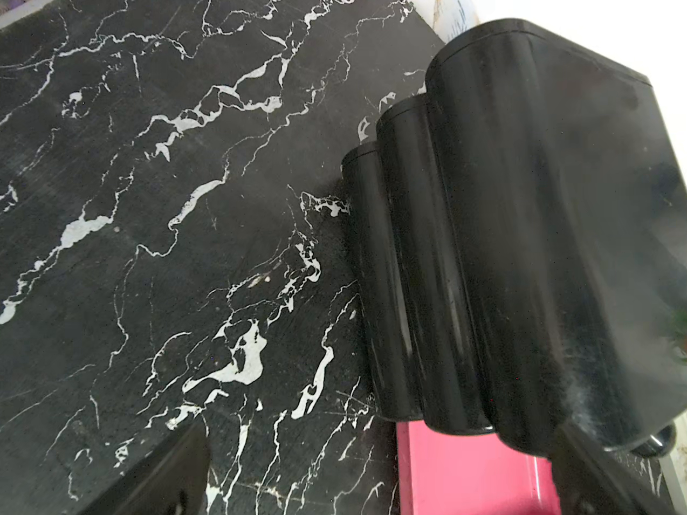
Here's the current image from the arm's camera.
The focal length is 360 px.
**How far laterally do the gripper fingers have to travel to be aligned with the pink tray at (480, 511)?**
8.2 centimeters right

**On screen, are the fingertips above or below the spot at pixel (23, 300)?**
below

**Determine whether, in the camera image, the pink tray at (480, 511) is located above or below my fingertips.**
below

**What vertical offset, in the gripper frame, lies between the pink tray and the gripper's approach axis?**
23.6 centimeters down

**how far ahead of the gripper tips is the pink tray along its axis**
11.1 centimeters

